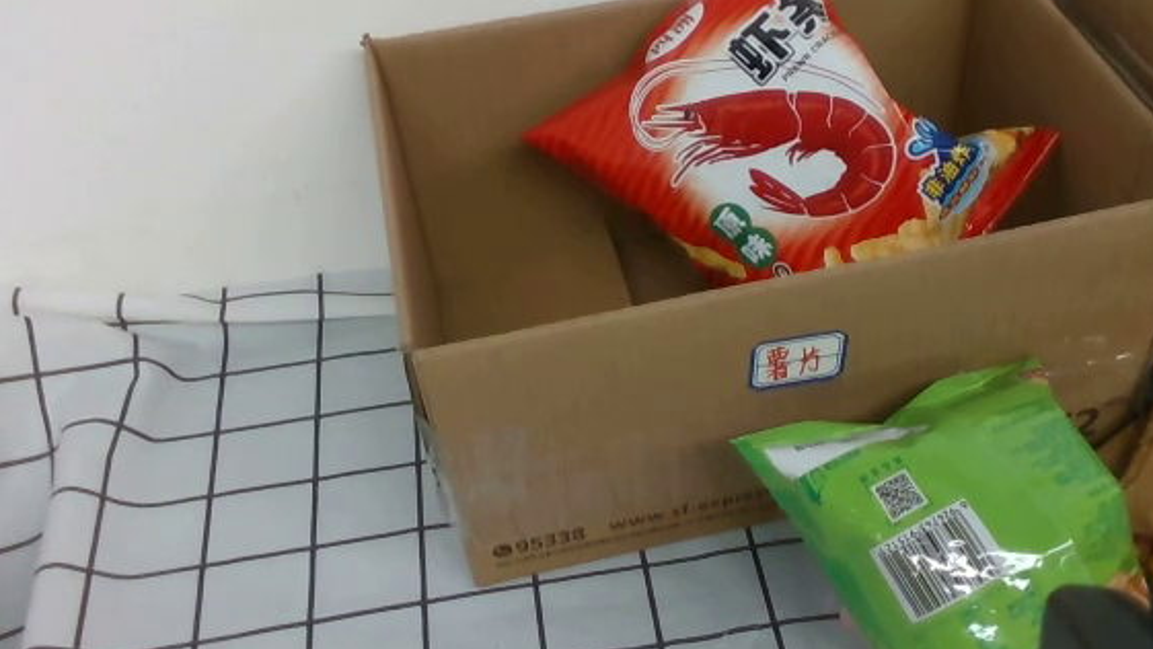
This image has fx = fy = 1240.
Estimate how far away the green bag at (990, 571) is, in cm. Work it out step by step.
Real size ≈ 10.2 cm
Edge pixels: (874, 646), (1121, 487)
Size in pixels = √((1121 - 874)² + (646 - 487)²) = 294 px
Depth = focal length × real size / size in pixels = 1240 × 10.2 / 294 = 43.0 cm
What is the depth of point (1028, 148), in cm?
56.8
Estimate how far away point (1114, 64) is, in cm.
56.5
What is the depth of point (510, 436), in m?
0.470
